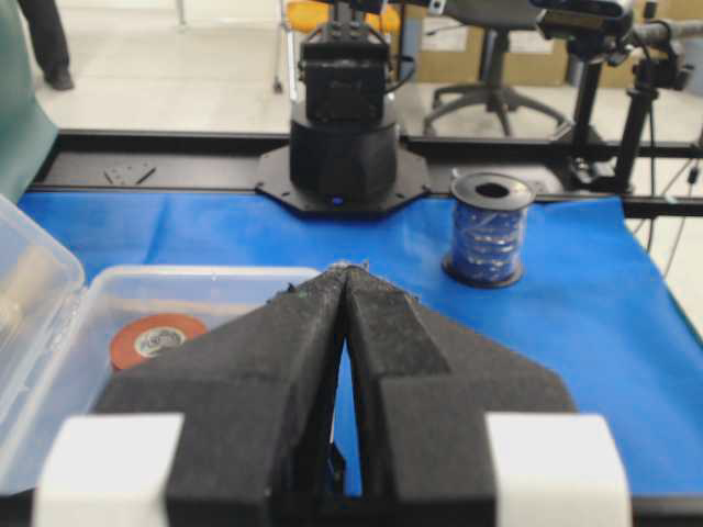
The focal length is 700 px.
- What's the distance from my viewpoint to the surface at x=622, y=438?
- The surface at x=622, y=438 sits 0.485 meters from the camera.
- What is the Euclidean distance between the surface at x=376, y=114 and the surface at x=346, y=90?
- The surface at x=376, y=114 and the surface at x=346, y=90 are 0.042 meters apart.
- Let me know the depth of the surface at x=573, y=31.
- The surface at x=573, y=31 has a depth from the camera of 0.677 meters.
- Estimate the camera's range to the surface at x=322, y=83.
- In this image, the depth of the surface at x=322, y=83 is roughly 0.704 meters.
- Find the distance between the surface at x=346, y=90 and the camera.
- The surface at x=346, y=90 appears at a camera distance of 0.707 meters.
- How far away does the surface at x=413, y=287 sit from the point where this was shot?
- From the lens, the surface at x=413, y=287 is about 0.638 meters away.
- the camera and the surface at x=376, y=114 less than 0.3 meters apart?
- No.
